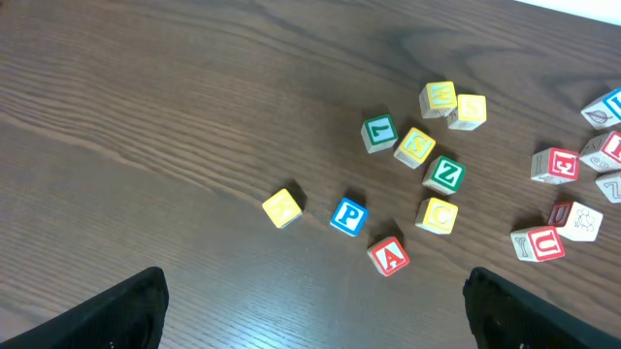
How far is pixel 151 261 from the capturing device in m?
0.350

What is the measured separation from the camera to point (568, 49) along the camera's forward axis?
1.266 ft

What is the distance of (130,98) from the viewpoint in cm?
39.1

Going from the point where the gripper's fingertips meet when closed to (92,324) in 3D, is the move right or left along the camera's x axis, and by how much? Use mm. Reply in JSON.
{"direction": "left", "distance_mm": 46}

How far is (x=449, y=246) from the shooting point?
34.4 cm

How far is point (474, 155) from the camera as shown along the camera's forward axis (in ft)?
1.191

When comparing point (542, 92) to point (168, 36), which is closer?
point (542, 92)

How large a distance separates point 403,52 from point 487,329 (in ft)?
1.212

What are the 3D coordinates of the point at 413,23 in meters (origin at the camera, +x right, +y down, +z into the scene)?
(0.129, -0.193, 0.400)

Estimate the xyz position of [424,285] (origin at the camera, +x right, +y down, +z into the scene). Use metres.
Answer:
(0.120, 0.119, 0.336)

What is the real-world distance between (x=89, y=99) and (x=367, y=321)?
425 mm

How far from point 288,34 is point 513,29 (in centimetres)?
28.5

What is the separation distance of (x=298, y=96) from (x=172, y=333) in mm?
301

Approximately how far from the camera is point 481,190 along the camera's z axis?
0.355m

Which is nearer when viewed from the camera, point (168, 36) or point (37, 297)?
point (37, 297)

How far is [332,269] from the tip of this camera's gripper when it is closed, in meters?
0.258

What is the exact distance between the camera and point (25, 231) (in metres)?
0.361

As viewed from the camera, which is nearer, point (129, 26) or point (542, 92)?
point (542, 92)

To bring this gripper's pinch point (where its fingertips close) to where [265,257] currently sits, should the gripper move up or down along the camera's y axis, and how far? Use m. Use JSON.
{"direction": "down", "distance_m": 0.057}

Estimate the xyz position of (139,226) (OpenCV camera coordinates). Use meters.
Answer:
(-0.199, 0.059, 0.358)

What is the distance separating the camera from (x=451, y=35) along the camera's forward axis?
1.296 feet

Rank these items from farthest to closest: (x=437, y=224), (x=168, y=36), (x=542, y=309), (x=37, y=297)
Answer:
(x=168, y=36) → (x=37, y=297) → (x=437, y=224) → (x=542, y=309)

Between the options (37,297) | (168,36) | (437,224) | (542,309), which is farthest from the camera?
(168,36)

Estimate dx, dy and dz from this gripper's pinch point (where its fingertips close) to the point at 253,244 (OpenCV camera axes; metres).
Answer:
(-0.065, 0.044, 0.255)

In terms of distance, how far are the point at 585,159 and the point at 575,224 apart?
0.290 feet

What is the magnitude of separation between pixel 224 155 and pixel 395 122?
206 mm

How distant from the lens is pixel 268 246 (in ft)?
1.147
